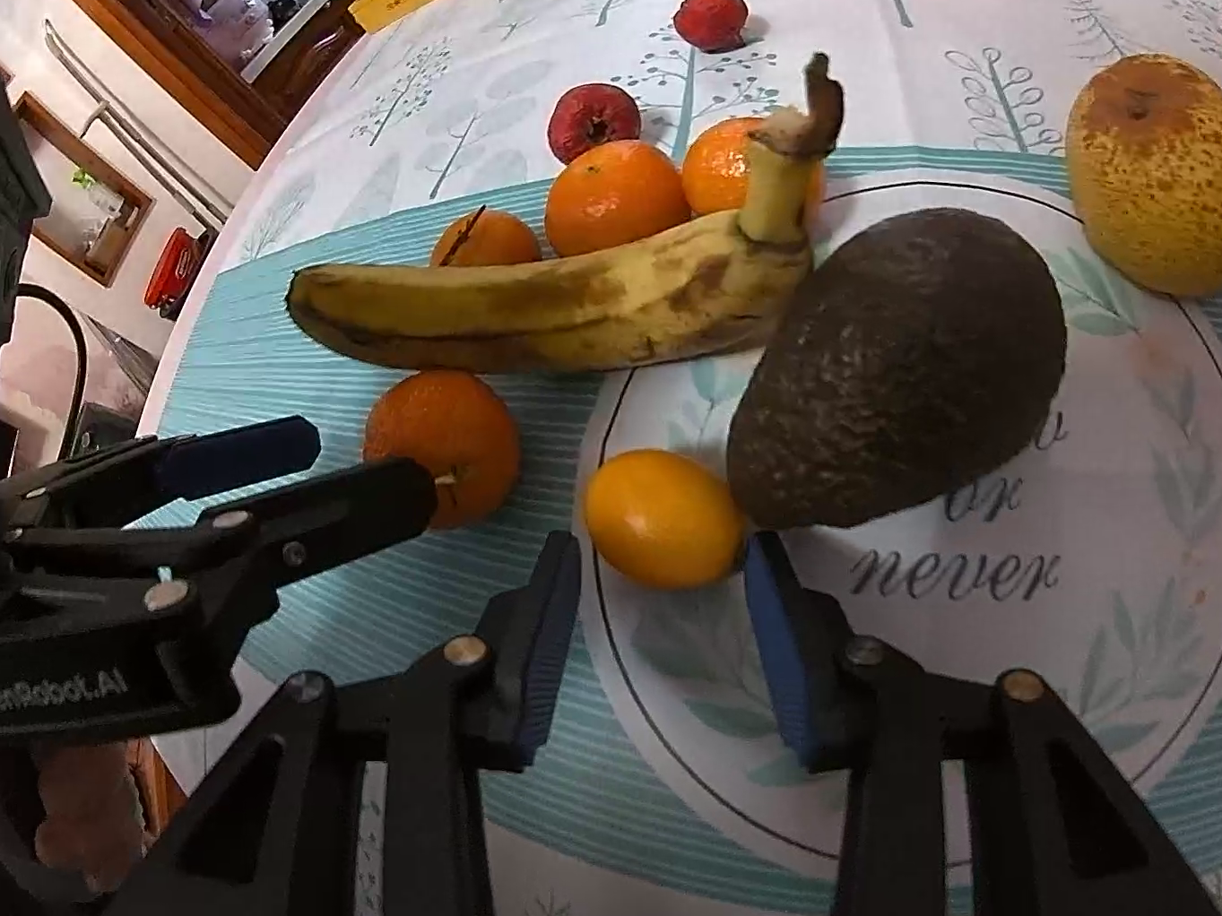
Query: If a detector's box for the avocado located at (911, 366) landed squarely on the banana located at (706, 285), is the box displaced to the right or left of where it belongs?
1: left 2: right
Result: 1: left
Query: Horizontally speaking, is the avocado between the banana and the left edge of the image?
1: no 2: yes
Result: 1: no
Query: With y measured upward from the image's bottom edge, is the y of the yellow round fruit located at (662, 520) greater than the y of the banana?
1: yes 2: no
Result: 2: no
